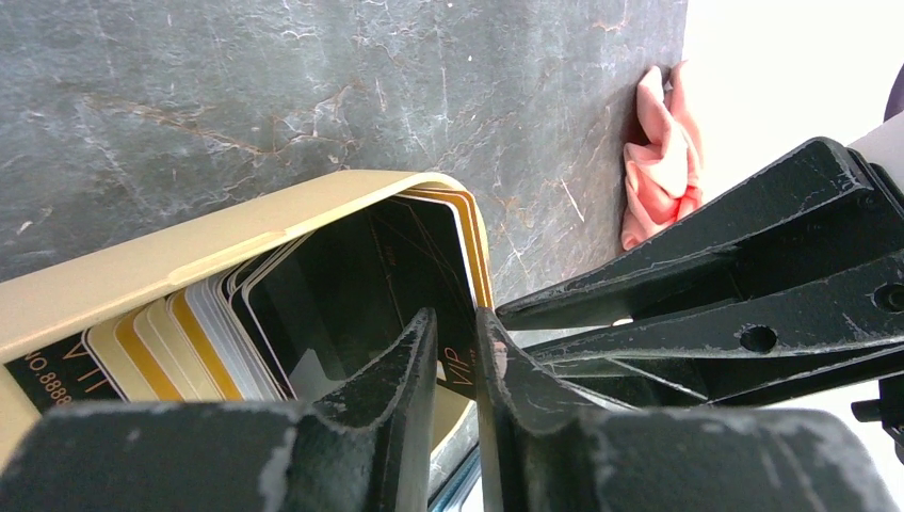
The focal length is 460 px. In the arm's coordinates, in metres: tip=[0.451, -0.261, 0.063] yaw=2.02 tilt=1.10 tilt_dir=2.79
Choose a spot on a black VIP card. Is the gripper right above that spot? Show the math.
Black VIP card: pixel (58, 373)
Where the gripper would land: (352, 291)
Offset right in the image ≈ -0.087 m
Offset up in the image ≈ 0.001 m
Image right, in the arm's axes = (cos(yaw), sin(yaw)) = (cos(2.02), sin(2.02)) = (-0.434, 0.901)
Image up, in the arm's axes = (-sin(yaw), cos(yaw)) = (-0.901, -0.434)
Move = offset right × image right + offset up × image up = -0.087 × (-0.434, 0.901) + 0.001 × (-0.901, -0.434) = (0.037, -0.079) m
New position = tip + move = (0.451, -0.261) + (0.037, -0.079) = (0.488, -0.340) m
Distance to move = √(0.037² + (-0.079)²) = 0.087 m
Lined up (within 0.02 m)? 0.087 ≥ 0.02, so no
